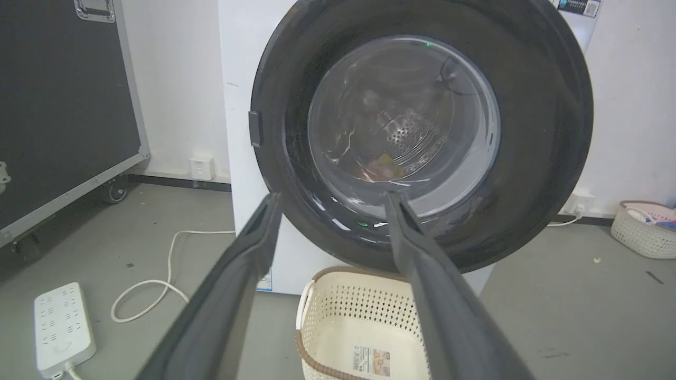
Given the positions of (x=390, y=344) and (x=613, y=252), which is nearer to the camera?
(x=390, y=344)

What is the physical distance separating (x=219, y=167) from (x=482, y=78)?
1069 mm

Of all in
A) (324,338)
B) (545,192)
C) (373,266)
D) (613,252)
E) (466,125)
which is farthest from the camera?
(613,252)

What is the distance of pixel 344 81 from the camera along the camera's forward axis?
0.466m

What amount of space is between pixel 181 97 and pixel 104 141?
1.028 feet

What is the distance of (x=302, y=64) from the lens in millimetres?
420

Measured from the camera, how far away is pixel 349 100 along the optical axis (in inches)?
19.31

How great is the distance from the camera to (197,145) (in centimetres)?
112.1

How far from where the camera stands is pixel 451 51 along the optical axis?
0.404m

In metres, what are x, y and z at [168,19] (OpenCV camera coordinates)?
(-0.606, -0.600, 0.905)

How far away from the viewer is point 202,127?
1.081m

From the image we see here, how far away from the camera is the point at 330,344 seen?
59.7 cm

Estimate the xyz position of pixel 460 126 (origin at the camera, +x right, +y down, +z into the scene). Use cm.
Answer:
(23.5, -10.8, 48.3)

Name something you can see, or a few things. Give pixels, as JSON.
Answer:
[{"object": "glass", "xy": [418, 132]}]

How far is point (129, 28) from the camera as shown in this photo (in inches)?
36.27

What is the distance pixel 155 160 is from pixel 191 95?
0.376 metres

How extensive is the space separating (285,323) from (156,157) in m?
0.981

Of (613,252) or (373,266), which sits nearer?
(373,266)
